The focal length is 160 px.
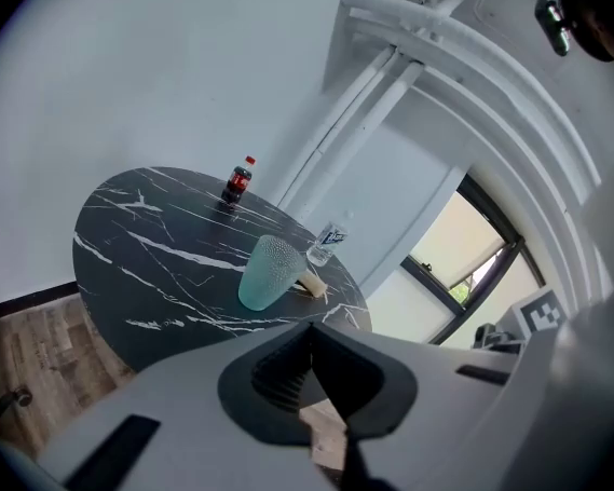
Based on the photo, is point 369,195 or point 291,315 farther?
point 369,195

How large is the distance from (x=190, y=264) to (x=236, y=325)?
0.386ft

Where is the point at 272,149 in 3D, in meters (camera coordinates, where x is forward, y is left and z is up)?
(0.965, 0.226, 0.633)

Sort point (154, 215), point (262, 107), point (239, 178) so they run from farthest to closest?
1. point (262, 107)
2. point (239, 178)
3. point (154, 215)

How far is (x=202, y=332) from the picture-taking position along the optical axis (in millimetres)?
154

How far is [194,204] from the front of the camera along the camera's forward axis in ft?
1.166

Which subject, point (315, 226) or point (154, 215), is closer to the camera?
point (154, 215)

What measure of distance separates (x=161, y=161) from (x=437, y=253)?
2045 millimetres

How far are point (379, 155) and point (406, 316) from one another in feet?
4.376

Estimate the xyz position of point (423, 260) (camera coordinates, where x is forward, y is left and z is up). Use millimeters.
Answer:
(1358, -1108, -145)

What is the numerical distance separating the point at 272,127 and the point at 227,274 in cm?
97.9

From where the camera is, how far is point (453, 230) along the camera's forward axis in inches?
47.11

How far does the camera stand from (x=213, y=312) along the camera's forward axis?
18.5 cm

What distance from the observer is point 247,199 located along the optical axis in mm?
645

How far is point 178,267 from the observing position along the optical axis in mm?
200

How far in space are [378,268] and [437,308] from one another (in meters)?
0.829

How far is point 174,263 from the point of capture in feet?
0.650

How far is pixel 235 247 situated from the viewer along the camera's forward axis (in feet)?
1.085

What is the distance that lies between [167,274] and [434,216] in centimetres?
121.0

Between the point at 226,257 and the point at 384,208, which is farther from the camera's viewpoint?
the point at 384,208

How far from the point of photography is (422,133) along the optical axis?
78.4 centimetres

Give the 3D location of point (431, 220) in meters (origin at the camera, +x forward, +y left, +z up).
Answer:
(0.866, -0.771, 0.153)

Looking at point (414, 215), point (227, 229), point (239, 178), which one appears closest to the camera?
point (227, 229)
